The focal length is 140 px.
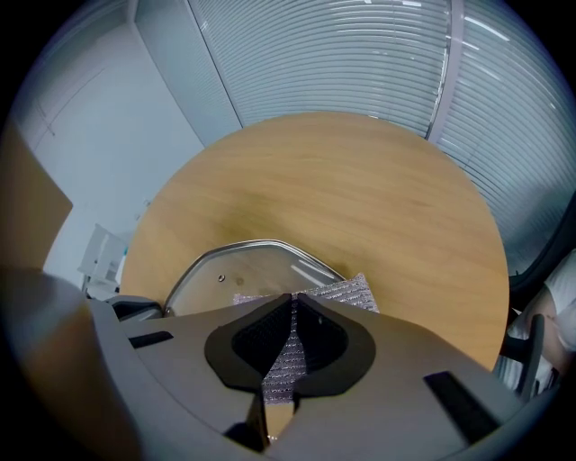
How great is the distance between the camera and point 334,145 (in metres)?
0.28

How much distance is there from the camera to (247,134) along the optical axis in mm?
438

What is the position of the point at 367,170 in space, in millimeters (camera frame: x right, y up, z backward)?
(138, 109, -220)

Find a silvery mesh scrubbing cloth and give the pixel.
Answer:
(346, 293)

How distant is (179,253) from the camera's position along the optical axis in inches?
8.35

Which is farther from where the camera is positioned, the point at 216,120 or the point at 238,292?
the point at 216,120

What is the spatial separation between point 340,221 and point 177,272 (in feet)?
0.93

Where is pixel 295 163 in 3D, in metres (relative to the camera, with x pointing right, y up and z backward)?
(0.006, 0.140, -0.269)

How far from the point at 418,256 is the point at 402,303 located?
2.50 inches

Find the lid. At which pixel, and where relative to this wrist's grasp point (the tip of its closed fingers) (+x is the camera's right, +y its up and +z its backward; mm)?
(243, 266), offset (-59, 5, -66)

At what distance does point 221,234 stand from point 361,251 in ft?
0.69

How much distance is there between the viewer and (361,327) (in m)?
0.06

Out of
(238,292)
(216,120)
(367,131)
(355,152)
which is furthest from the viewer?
(216,120)

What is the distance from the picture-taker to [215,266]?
17.9cm

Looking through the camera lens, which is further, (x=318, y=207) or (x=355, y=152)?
(x=355, y=152)

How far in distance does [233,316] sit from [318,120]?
1.795ft

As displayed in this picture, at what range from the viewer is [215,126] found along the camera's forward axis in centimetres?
94.5

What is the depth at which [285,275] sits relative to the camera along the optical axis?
15.6 cm

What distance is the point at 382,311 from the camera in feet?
0.38
